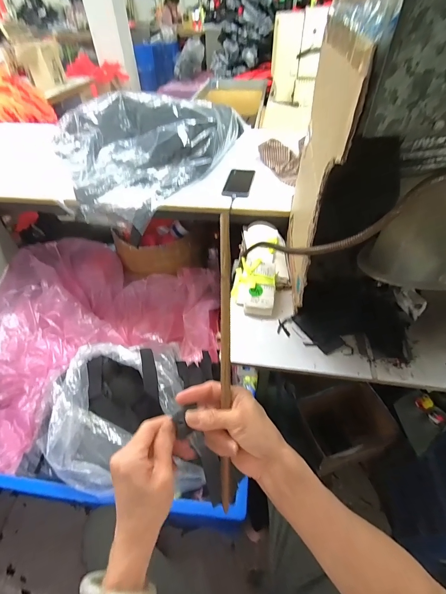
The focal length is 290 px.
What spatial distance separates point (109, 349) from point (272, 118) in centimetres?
142.5

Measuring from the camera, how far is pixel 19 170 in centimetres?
138.0

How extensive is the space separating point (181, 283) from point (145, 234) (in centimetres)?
24.0

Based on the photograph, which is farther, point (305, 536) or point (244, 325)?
point (244, 325)

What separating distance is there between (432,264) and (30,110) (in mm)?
1820

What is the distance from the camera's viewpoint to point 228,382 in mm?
347

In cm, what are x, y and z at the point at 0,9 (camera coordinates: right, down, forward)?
(-127.1, -164.2, 165.7)

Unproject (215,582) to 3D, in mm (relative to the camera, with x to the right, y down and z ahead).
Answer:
(-21, 808, 819)

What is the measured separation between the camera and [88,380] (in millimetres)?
774

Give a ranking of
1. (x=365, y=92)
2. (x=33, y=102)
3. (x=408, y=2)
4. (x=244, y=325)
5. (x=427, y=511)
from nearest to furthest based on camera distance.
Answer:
(x=408, y=2)
(x=365, y=92)
(x=244, y=325)
(x=427, y=511)
(x=33, y=102)

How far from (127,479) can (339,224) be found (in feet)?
2.093

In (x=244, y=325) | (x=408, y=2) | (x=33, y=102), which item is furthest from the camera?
(x=33, y=102)

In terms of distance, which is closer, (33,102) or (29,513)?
(29,513)

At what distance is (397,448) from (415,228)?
0.711 meters

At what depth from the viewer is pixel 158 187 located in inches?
31.96

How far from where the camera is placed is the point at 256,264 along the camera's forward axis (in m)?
0.637

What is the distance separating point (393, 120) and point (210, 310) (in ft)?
2.187

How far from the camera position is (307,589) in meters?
0.400

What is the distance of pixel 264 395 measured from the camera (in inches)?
30.11

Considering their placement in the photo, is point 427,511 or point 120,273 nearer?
point 427,511

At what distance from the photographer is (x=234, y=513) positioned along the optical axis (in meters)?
0.597

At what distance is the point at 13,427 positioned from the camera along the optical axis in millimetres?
793

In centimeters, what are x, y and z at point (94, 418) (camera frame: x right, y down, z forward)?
(-32.5, 30.7, 73.5)
